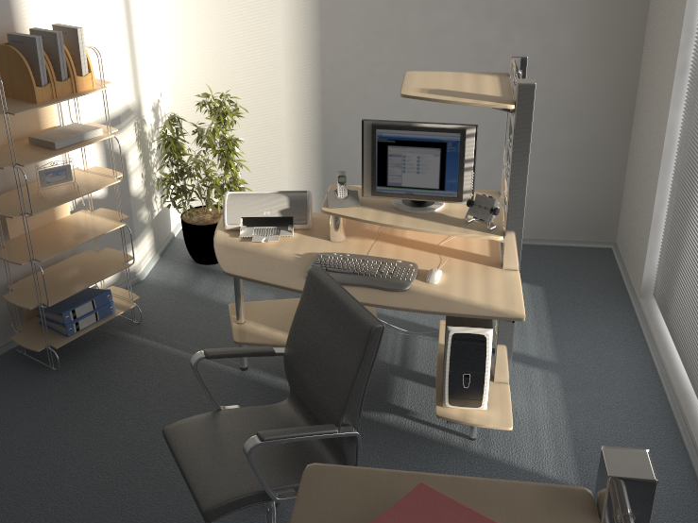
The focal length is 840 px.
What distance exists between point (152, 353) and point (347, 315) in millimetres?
1984

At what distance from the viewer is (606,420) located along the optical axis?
156 inches

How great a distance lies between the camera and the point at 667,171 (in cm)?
453

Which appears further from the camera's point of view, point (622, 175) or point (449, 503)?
point (622, 175)

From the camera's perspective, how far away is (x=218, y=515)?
8.81 feet

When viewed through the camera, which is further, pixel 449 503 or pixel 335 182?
pixel 335 182

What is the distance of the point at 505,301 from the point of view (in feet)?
11.4

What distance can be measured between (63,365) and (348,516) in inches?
133

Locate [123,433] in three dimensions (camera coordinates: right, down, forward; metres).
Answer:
(-1.04, 0.80, 3.85)

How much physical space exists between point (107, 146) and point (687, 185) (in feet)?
10.3

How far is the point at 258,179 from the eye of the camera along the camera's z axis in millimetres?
5712

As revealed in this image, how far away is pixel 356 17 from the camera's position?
203 inches

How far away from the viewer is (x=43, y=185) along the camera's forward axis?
13.6ft

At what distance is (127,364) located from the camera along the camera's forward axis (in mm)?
4363

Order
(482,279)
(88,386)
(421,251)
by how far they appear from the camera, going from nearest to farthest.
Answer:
(482,279), (421,251), (88,386)

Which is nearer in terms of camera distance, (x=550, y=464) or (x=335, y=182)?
(x=550, y=464)

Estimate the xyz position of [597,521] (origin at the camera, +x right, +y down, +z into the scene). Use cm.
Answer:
(38, 40, 133)

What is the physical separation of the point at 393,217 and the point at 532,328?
1294mm

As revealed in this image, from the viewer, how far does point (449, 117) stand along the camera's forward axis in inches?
211

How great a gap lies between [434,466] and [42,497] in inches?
65.5

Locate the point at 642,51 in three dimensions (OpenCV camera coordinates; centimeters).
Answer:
(175, -125, 504)

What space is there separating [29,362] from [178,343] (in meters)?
0.79

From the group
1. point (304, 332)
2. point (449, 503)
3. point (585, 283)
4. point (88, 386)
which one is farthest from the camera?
point (585, 283)
